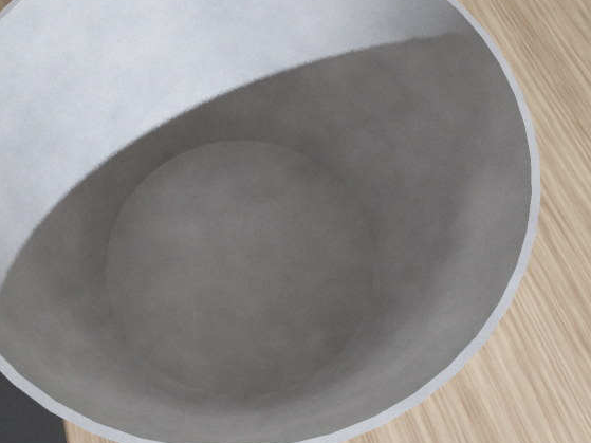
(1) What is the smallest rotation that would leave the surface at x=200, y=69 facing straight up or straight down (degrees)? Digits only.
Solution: 80
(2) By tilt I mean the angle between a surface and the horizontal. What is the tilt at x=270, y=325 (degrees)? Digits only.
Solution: 0
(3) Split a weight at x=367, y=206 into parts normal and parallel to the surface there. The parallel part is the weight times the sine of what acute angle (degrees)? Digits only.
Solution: 79
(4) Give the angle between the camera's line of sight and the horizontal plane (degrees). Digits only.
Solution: 67
